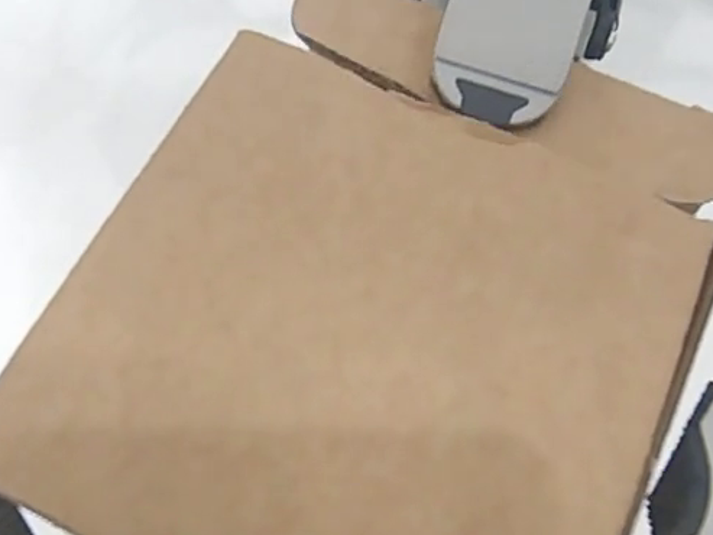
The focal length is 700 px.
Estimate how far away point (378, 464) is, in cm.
9.8
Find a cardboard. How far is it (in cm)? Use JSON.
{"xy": [242, 378], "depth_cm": 9.6}
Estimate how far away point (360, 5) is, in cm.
13.5
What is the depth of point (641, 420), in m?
0.102
